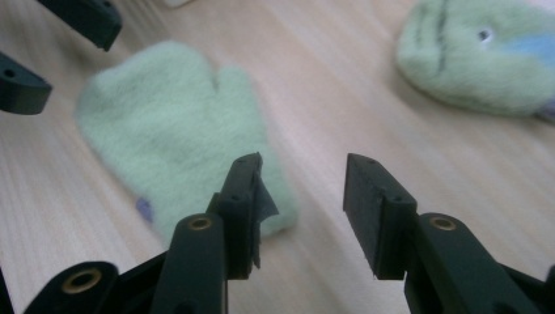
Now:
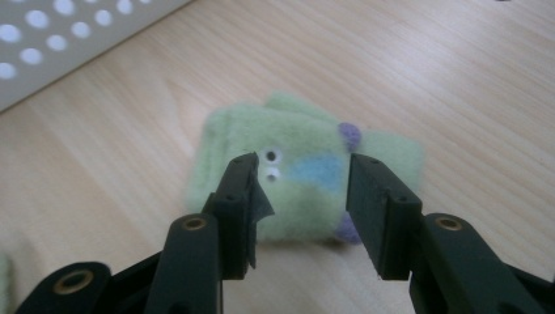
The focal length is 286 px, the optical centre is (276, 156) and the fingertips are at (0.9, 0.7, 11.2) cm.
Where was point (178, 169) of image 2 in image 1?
[377, 46]
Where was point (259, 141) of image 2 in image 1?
[478, 18]
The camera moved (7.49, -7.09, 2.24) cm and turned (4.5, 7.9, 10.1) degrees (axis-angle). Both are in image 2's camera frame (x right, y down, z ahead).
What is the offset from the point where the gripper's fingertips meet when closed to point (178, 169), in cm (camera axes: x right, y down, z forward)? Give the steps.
Match in image 1: (377, 46)
Lens distortion: small
With the camera's turn undone = (377, 46) rotated by (-4.5, -7.9, -10.1) degrees = (315, 63)
Parallax in x = 315 - 178 = 137 px
Pixels from centre = 315 - 276 = 39 px
Depth = (focal length × move right - pixels from centre × move ahead) / parallax = (286 × 7.49 - 39 × 2.24) / 137 = (2142.14 - 87.36) / 137 = 2054.78 / 137 = 15.0 cm
Right of the camera = (x - centre x) × depth / focal length = (178 - 276) × 15.0 / 286 = -5.1 cm
Down from the camera = (y - centre y) × depth / focal length = (169 - 156) × 15.0 / 286 = 0.7 cm
Offset = (right, down, depth) - fingertips = (-5.1, 0.7, 15.0) - (0.9, 0.7, 11.2) = (-6.0, 0.0, 3.8) cm
If I closed now, would that point be between the fingertips? no
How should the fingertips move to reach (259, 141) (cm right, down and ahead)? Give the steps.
Match in image 1: (478, 18)
Lens distortion: small
With the camera's turn undone = (478, 18) rotated by (-4.5, -7.9, -10.1) degrees = (397, 28)
Parallax in x = 397 - 259 = 138 px
Pixels from centre = 397 - 276 = 121 px
Depth = (focal length × move right - pixels from centre × move ahead) / parallax = (286 × 7.49 - 121 × 2.24) / 138 = (2142.14 - 271.04) / 138 = 1871.1 / 138 = 13.6 cm
Right of the camera = (x - centre x) × depth / focal length = (259 - 276) × 13.6 / 286 = -0.8 cm
Down from the camera = (y - centre y) × depth / focal length = (141 - 156) × 13.6 / 286 = -0.7 cm
Offset = (right, down, depth) - fingertips = (-0.8, -0.7, 13.6) - (0.9, 0.7, 11.2) = (-1.7, -1.4, 2.4) cm
If I closed now, would that point be between the fingertips? no
